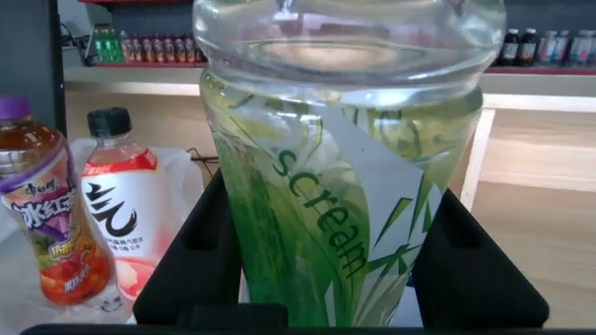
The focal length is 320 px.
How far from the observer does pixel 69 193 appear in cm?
30.8

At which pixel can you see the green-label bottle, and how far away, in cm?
[344,184], 6.9 cm

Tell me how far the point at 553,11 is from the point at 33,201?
225.9 centimetres

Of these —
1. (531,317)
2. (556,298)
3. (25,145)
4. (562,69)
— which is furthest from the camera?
(562,69)

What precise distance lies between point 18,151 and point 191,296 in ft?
0.992

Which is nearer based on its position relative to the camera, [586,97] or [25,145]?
[25,145]

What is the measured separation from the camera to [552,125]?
47.5cm

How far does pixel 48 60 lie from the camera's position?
1.327 feet

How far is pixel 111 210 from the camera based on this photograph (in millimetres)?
251

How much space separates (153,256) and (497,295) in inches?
11.20

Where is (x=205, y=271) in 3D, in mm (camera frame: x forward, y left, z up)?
(72, 21, -23)

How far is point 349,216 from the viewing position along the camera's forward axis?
0.072m

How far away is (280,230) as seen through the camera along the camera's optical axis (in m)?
0.076

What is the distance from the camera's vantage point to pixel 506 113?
484 millimetres

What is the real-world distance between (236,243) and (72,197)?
302mm

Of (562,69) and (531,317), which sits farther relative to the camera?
(562,69)

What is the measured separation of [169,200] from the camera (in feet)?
0.959

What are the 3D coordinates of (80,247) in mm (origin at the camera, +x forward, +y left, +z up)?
(331, 223, -82)
